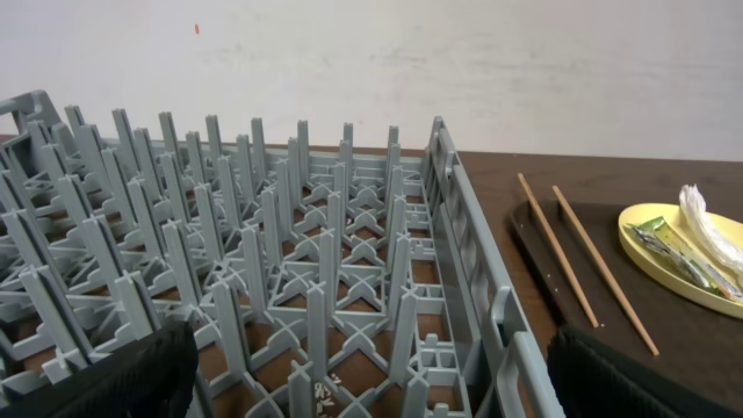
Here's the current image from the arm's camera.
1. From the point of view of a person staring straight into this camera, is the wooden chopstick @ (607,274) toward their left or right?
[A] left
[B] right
A
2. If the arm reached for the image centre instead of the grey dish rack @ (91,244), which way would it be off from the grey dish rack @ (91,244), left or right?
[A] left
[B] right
B
